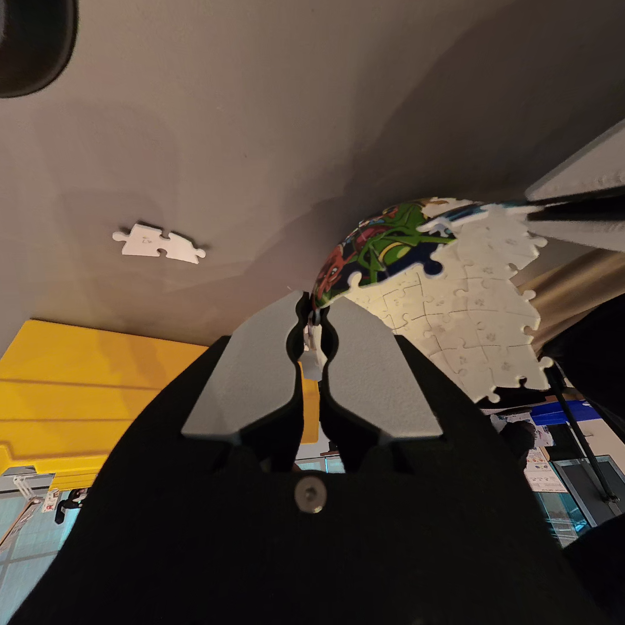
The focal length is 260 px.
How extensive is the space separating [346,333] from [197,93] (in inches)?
4.01

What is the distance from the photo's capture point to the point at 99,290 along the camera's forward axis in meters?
0.185

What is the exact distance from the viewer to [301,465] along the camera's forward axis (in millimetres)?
4384

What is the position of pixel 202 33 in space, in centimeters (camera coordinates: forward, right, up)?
(8.2, -3.4, 8.7)

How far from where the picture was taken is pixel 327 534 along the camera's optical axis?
4.4cm

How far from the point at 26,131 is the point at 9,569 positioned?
5.264 meters

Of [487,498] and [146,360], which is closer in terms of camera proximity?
[487,498]

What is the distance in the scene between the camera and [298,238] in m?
0.160

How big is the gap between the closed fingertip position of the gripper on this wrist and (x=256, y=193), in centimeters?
5.8

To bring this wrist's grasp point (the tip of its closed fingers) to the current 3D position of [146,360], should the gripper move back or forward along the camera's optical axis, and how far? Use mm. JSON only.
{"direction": "forward", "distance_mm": 96}

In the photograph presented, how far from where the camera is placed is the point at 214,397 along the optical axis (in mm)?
72

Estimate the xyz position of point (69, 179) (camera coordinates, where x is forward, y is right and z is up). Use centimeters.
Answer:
(11.7, -10.8, 5.9)

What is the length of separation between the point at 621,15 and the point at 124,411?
1.085 ft

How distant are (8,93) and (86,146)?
22mm

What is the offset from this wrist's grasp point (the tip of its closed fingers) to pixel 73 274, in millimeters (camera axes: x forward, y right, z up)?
(26, -154, 14)

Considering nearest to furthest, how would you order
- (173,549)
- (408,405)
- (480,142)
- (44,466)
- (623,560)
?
(173,549) → (408,405) → (480,142) → (623,560) → (44,466)

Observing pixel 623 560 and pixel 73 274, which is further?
pixel 623 560

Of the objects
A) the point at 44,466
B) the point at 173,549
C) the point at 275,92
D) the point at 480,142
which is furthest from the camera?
the point at 44,466

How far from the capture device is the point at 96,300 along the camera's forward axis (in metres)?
0.195

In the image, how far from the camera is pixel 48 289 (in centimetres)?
17.9

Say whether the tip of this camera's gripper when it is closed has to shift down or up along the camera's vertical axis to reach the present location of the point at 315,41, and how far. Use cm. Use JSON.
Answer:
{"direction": "up", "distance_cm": 7.8}

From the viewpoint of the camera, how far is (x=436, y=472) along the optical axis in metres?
0.056

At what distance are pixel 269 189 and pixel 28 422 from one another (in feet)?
0.720

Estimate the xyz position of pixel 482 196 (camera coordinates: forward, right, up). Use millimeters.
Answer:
(146, 94, 64)

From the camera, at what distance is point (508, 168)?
13.2 centimetres

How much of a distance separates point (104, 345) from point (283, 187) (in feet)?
0.691

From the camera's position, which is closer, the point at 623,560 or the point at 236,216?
the point at 236,216
